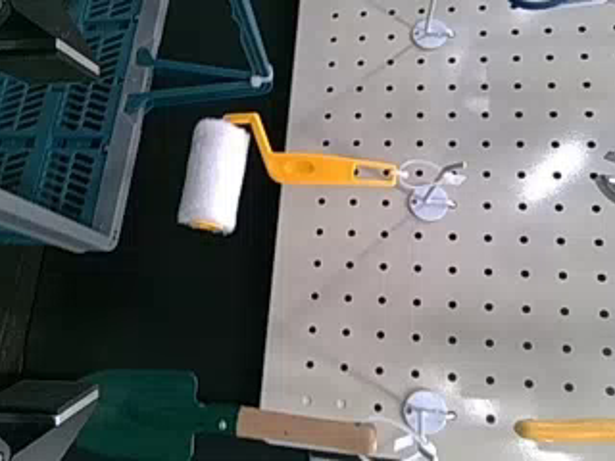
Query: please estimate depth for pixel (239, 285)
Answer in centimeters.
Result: 38.9 centimeters
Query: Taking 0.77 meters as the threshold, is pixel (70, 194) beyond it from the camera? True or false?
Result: false
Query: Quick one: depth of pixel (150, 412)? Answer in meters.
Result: 0.268 meters
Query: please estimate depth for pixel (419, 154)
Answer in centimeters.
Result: 38.0 centimeters
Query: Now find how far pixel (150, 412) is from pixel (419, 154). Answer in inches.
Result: 11.8 inches
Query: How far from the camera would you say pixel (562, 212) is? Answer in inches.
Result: 13.7 inches
